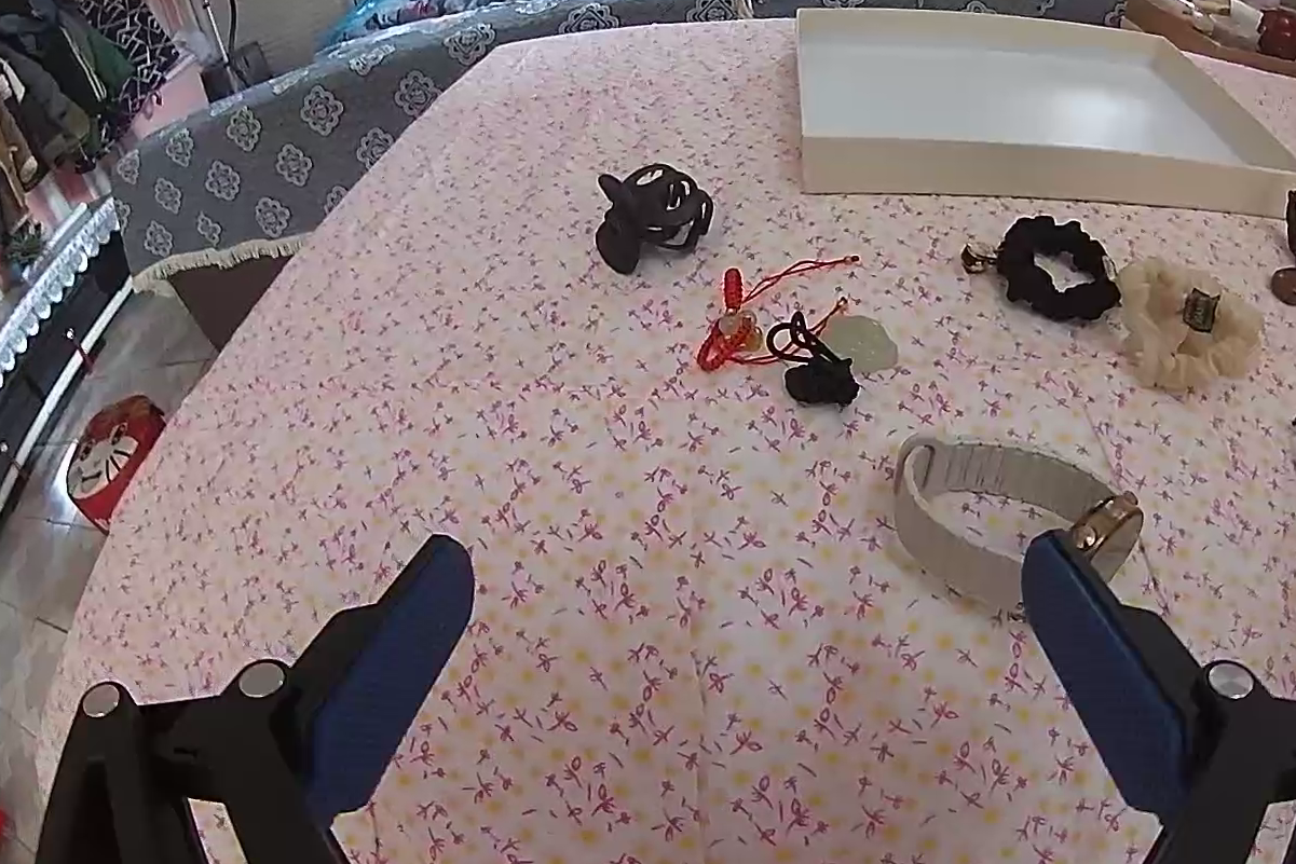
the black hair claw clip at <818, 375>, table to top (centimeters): 1.9
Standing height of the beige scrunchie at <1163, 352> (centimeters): 3.0
